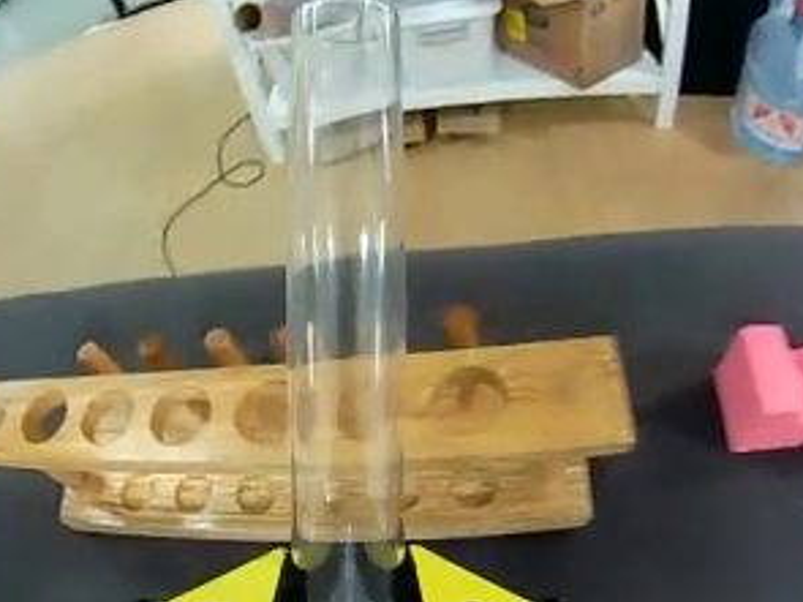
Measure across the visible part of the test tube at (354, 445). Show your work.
Actual size ≈ 2.0 cm
Edges: (292, 445), (398, 445)
Size in the image = 398 − 292 = 106 px
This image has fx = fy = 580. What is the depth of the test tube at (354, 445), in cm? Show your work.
Depth = focal length × actual size / size in the image = 580 × 2.0 / 106 = 10.9 cm
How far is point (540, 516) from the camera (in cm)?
20.7
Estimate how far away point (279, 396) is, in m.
0.175
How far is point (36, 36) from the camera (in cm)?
295.6
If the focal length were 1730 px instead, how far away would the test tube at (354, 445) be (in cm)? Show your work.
Depth = focal length × actual size / size in the image = 1730 × 2.0 / 106 = 32.6 cm
